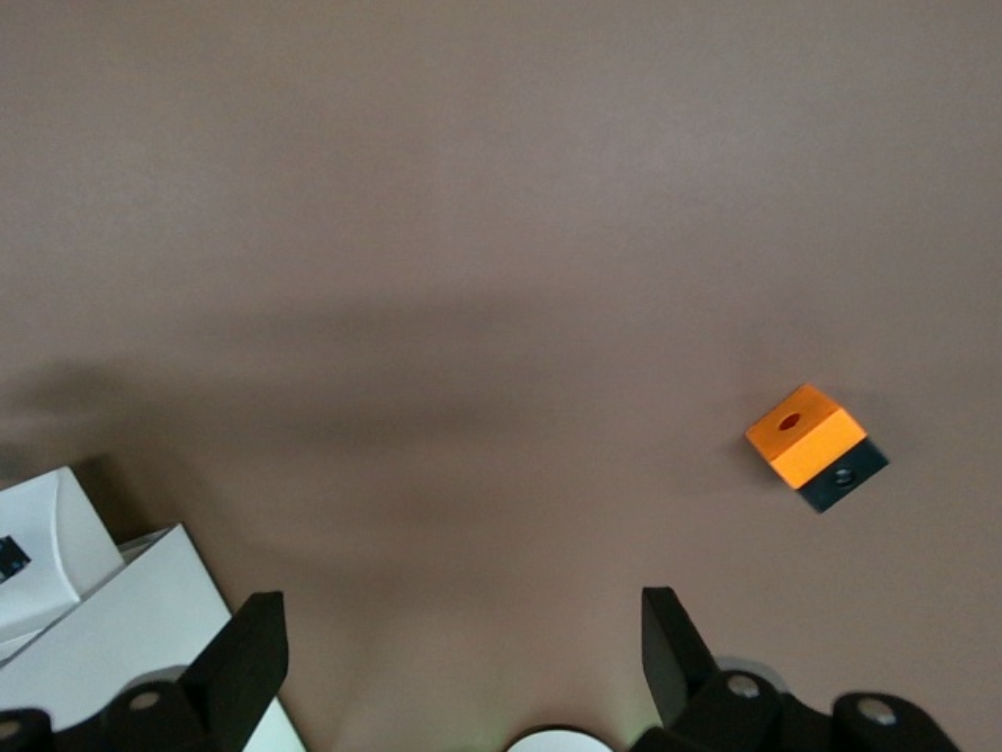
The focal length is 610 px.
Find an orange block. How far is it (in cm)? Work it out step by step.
Pixel: (808, 430)
Opposite edges: (771, 462), (840, 406)
Apparent size = √((840 - 771)² + (462 - 406)²) = 89 px
True size ≈ 7.0 cm
Depth = focal length × true size / apparent size = 610 × 7.0 / 89 = 48.0 cm
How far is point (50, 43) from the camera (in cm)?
52.9
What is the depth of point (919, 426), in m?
0.549
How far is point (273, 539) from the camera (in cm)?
64.2
